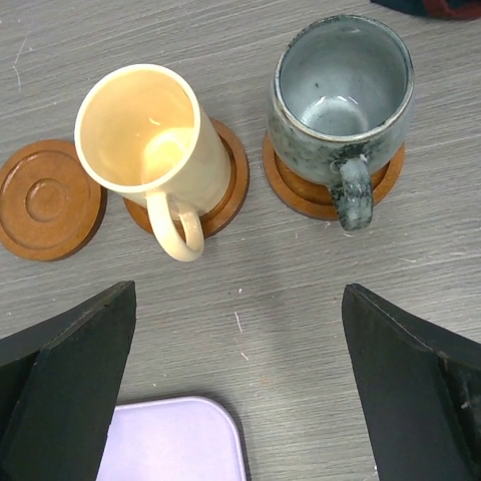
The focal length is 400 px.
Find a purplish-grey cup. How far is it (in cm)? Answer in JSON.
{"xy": [341, 95], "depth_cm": 30.1}
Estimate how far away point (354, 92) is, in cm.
29.5
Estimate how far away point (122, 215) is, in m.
0.340
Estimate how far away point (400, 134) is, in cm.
23.3
